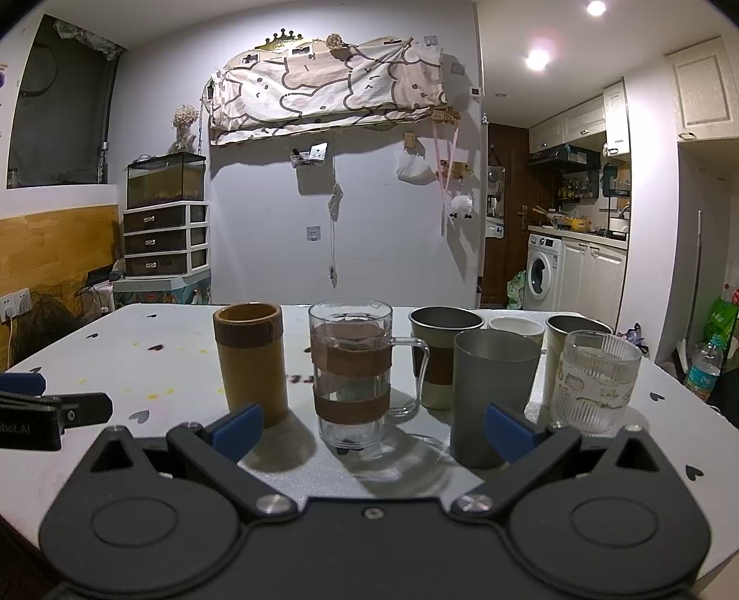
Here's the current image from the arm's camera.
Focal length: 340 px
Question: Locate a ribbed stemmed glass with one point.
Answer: Not in frame.

